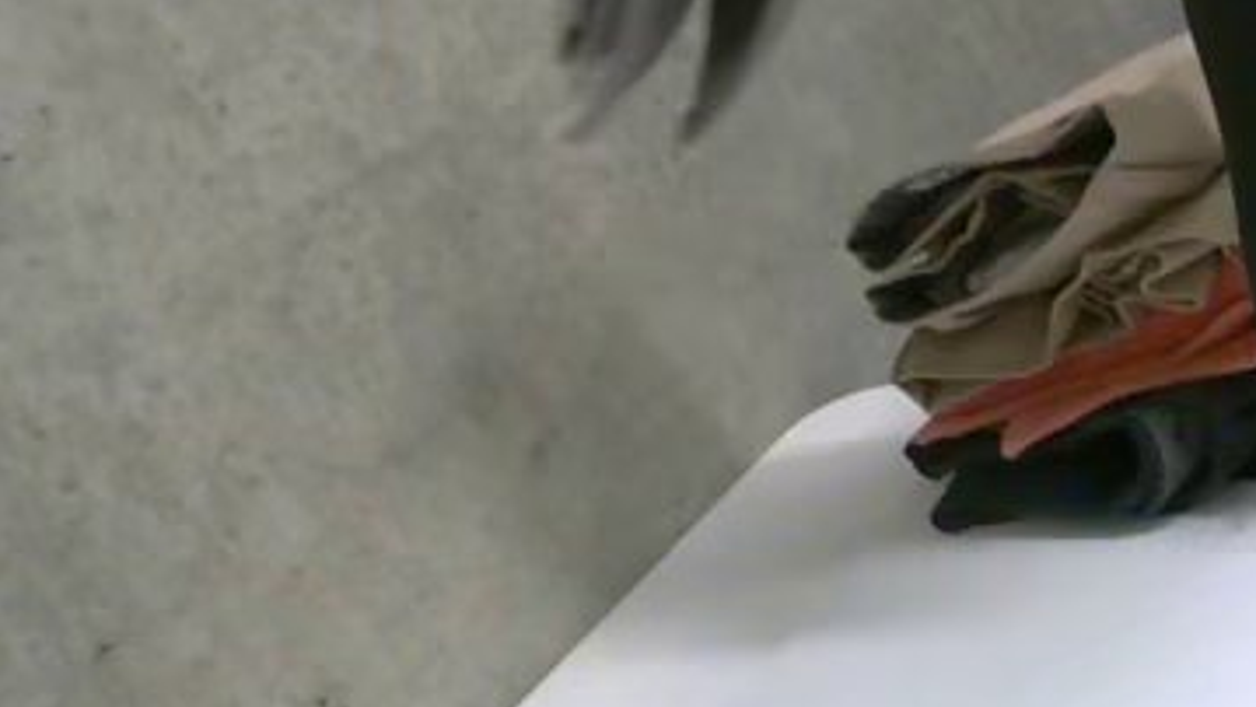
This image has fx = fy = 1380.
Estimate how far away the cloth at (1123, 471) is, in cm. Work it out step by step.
Actual size ≈ 4.7 cm
Edges: (1109, 409), (1134, 514)
Size in pixels = √((1134 - 1109)² + (514 - 409)²) = 108 px
Depth = focal length × actual size / size in pixels = 1380 × 4.7 / 108 = 60.1 cm
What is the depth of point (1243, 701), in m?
0.463
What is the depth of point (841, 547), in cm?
74.1
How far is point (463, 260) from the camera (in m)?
0.828
